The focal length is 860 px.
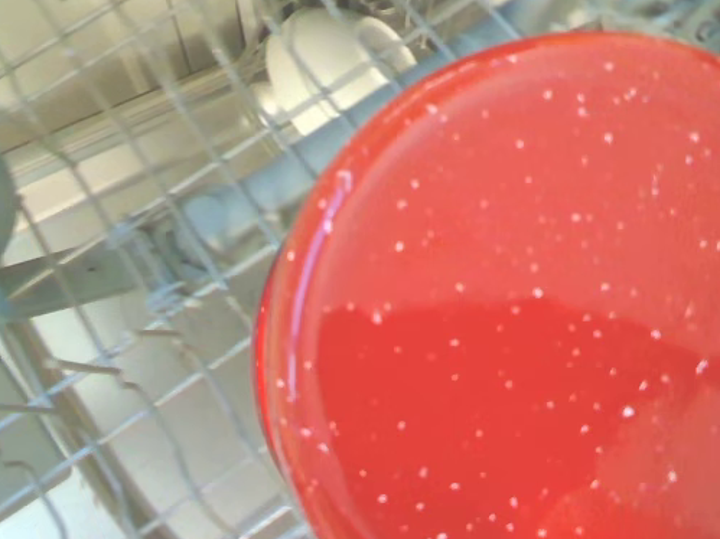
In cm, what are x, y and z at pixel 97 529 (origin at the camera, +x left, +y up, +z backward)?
(19.4, -19.3, -64.9)

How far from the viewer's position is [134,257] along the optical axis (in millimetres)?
434

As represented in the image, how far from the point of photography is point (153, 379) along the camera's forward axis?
2.320 ft

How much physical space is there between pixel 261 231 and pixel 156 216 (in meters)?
0.054

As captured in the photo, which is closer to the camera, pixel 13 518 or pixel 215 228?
pixel 215 228

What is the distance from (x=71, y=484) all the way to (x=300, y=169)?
0.352m

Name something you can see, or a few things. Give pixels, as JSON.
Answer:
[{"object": "mug", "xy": [551, 324]}]

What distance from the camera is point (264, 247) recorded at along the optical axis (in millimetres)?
438

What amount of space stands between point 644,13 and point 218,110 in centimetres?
48.7

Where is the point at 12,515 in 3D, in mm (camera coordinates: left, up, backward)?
(248, -176, -627)

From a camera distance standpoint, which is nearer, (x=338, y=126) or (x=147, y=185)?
(x=338, y=126)

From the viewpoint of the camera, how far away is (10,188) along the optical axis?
0.417 m

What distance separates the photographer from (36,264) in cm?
46.1

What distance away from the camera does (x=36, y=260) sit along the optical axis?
463mm

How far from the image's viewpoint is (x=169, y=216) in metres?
0.439

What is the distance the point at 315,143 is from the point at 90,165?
0.387 metres

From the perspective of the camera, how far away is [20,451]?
2.075ft

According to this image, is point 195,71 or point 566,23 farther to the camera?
point 195,71
